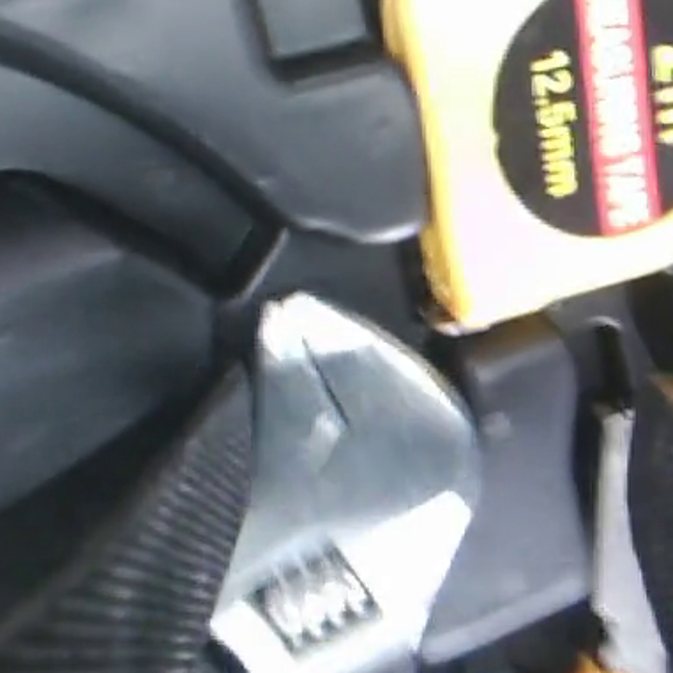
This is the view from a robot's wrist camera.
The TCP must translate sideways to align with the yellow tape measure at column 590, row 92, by 2.5cm to the right.
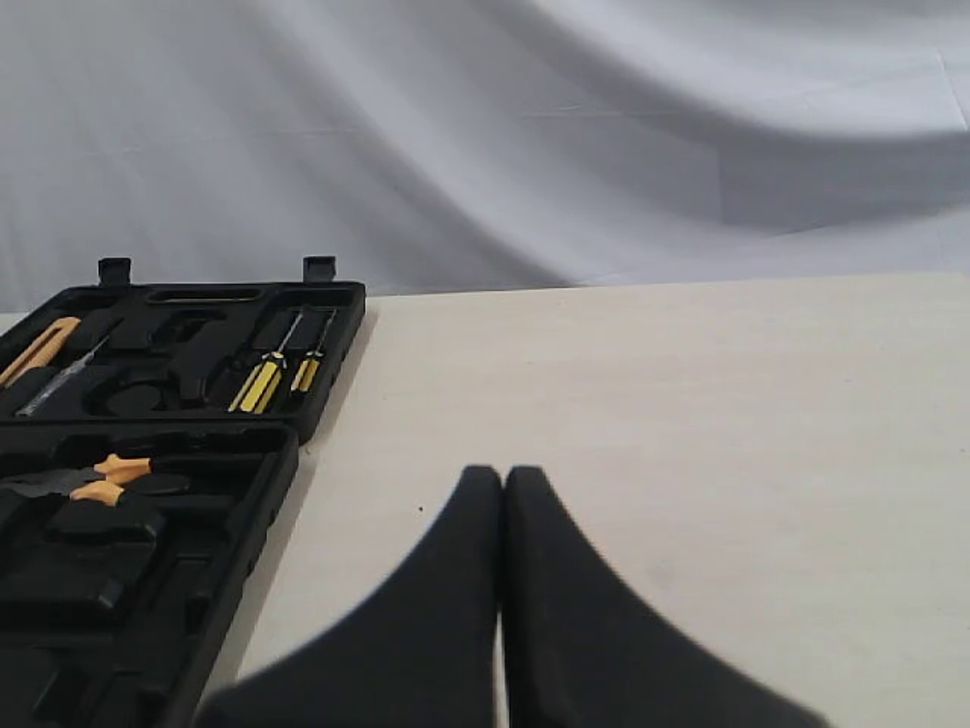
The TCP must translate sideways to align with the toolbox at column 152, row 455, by 20.3cm to the left.
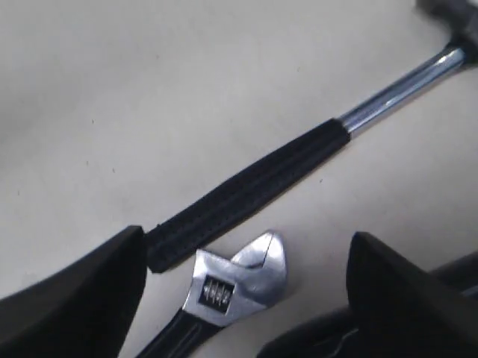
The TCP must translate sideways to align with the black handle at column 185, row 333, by 2.9cm to the left.
